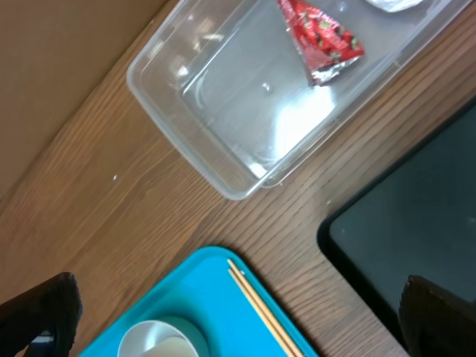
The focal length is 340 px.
[request] To place a caption next to the red wrapper at 329,47 outside the gap between the red wrapper at 329,47 and the gripper, should it sit to the left or right of the red wrapper at 329,47? Return JSON.
[reply] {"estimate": "right"}
[request] In a left-to-right mirrored copy of this picture, which half holds the red wrapper at 329,47: right or left? Return JSON.
[reply] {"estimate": "left"}
[request] In an image editor, if I drag the wooden chopstick at 274,326 horizontally until it overlaps the gripper, which direction, right or left, do I drag? Return JSON.
[reply] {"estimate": "left"}
[request] Is the gripper's right side, from the camera's view, the side facing the wooden chopstick at 274,326? Return JSON.
[reply] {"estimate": "yes"}
